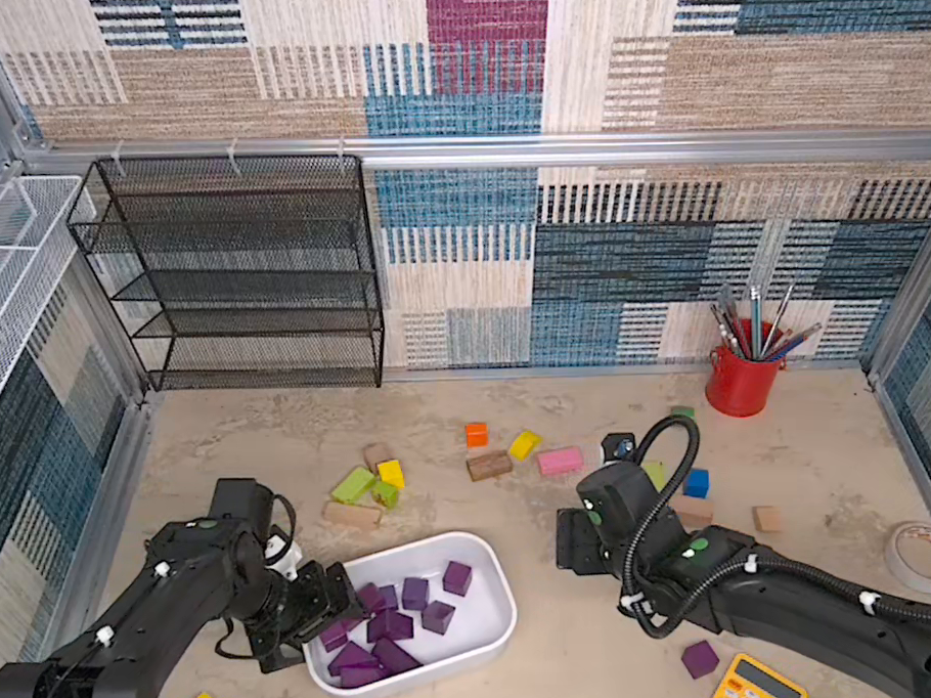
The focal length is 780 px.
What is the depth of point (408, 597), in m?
0.961
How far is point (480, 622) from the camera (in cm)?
96.0
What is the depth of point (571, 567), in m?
0.837
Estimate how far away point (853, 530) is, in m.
1.041
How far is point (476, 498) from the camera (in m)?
1.089
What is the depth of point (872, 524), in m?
1.050
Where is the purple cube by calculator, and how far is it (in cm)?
(701, 659), 91.4 cm
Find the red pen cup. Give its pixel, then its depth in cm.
(736, 386), 115.9 cm
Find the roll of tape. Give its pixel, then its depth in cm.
(911, 578), 97.8 cm
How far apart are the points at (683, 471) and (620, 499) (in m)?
0.062
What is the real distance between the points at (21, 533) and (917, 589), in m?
1.123
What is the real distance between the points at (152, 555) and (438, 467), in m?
0.532
